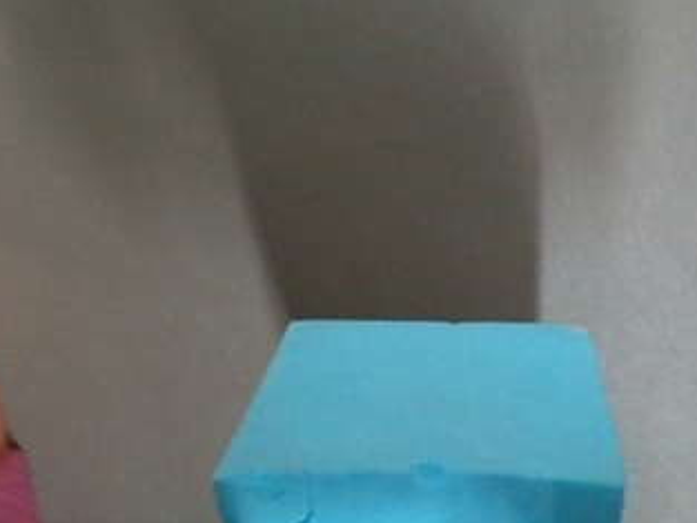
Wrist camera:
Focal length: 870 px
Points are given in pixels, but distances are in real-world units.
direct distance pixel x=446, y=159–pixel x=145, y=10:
78 mm
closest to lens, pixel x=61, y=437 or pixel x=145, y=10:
Pixel x=145, y=10
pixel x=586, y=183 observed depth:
207 mm
